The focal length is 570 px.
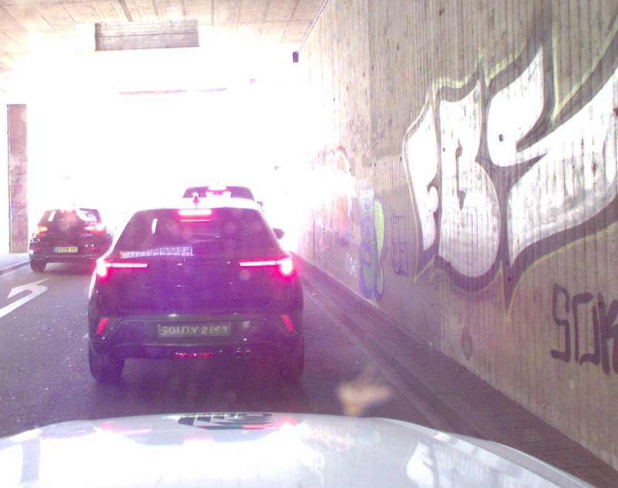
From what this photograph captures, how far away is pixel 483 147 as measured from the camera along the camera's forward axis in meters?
4.62

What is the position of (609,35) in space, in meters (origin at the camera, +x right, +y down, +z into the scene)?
(1.50, -1.07, 3.15)

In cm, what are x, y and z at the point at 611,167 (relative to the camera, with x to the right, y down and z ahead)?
(152, -41, 323)

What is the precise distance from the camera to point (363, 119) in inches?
307

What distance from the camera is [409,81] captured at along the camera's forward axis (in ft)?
19.9

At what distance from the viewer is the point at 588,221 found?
3.44 metres

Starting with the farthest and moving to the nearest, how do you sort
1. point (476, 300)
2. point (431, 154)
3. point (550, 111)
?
point (431, 154) > point (476, 300) > point (550, 111)

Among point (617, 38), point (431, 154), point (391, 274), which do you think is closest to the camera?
point (617, 38)

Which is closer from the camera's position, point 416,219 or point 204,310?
point 204,310

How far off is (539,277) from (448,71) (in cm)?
207

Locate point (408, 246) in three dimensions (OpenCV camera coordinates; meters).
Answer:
(0.99, 0.00, 6.36)

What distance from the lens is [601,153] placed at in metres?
3.32

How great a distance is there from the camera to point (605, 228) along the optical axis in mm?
3314

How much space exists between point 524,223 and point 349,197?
16.1 feet

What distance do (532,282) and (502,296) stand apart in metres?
0.43

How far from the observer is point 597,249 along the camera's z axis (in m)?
3.38

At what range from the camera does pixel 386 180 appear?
6.99m

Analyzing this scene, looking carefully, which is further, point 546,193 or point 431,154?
point 431,154

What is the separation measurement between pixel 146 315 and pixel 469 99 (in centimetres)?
307

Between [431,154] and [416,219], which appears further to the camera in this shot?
[416,219]

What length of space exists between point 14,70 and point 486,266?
498 inches

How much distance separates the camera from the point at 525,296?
413 cm

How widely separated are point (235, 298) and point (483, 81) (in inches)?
97.9
